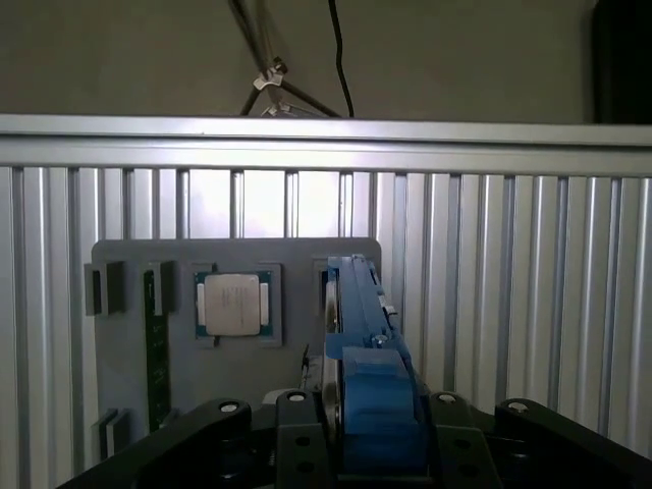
Point (524, 200) is how far from the camera in cm?
30.3 cm
Point (291, 332) is how far from the camera in cm?
28.9 cm
Point (613, 110) is how far from the camera in cm?
102.7 cm
